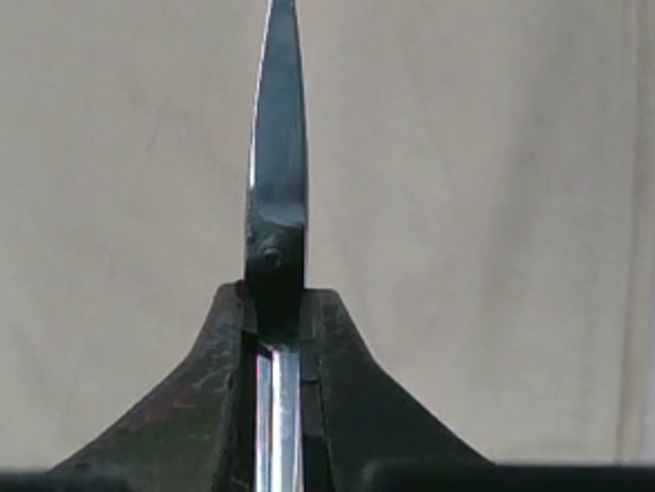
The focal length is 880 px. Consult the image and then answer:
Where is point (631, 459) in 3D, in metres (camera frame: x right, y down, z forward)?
(0.089, 0.062, 0.262)

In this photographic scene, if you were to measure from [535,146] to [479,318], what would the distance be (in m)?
0.052

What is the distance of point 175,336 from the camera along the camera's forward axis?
10.21 inches

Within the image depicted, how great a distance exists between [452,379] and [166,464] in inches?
7.53

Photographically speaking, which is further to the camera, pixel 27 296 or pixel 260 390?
pixel 27 296

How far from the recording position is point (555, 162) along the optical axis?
24.5 cm

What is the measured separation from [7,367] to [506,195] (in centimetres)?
15.5

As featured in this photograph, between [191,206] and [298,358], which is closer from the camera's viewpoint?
[298,358]

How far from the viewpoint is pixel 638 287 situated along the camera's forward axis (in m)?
0.251

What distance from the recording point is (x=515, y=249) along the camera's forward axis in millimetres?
250

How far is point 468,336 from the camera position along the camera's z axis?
0.256m

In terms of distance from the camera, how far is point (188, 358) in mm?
107

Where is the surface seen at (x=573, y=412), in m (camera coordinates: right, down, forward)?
(0.071, 0.048, 0.259)

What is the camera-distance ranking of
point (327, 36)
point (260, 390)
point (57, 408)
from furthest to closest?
1. point (57, 408)
2. point (327, 36)
3. point (260, 390)

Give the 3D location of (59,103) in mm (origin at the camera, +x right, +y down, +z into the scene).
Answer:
(-77, -41, 246)

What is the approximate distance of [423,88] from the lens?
24.2cm

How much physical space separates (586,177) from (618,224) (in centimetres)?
1.6

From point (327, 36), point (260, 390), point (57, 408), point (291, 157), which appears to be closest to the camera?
point (260, 390)

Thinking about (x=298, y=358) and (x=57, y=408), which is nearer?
(x=298, y=358)

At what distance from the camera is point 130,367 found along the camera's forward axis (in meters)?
0.262

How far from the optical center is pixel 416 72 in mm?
241

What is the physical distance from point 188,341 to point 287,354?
0.155 metres

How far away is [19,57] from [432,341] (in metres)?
0.144
